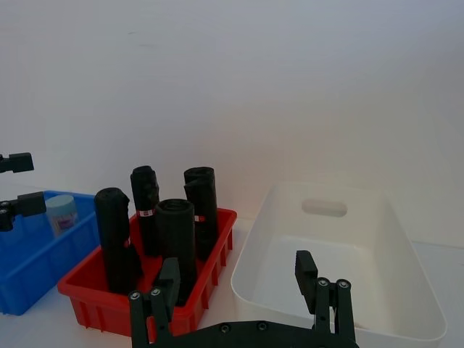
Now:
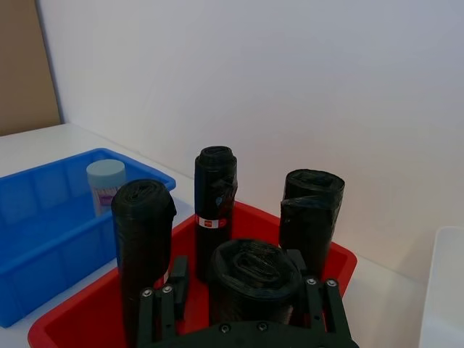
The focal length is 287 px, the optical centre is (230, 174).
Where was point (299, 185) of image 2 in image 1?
[191, 175]
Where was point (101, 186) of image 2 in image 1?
[59, 214]
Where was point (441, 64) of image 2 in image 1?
[253, 101]
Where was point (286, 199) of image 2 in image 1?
[186, 184]
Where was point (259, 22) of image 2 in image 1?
[150, 85]
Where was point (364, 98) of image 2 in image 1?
[222, 123]
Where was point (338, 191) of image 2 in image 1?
[211, 173]
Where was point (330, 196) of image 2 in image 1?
[207, 177]
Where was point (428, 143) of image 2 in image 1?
[260, 142]
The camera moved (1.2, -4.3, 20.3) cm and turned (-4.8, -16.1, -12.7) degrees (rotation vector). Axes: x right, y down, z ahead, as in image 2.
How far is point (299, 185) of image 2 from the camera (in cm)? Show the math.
Same point in image 1: (191, 175)
Lens distortion: small
With the camera's turn undone = (191, 175) rotated by (4.8, 16.1, 12.7) degrees = (275, 151)
Shift in y = 151 - 185 = -34 px
Pixels from centre = 151 - 174 = -23 px
Depth = (focal length * move down - pixels from centre * move ahead) / shift = (287 * (-4.3) - (-23) * 20.3) / (-34) = (-1234.1 - (-466.9)) / (-34) = -767.2 / (-34) = 22.6 cm
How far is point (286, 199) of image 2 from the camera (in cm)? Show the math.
Same point in image 1: (186, 184)
Lens distortion: small
With the camera's turn undone = (186, 184) rotated by (4.8, 16.1, 12.7) degrees = (268, 159)
Shift in y = 159 - 199 = -40 px
Pixels from centre = 159 - 174 = -15 px
Depth = (focal length * move down - pixels from centre * move ahead) / shift = (287 * (-4.3) - (-15) * 20.3) / (-40) = (-1234.1 - (-304.5)) / (-40) = -929.6 / (-40) = 23.2 cm
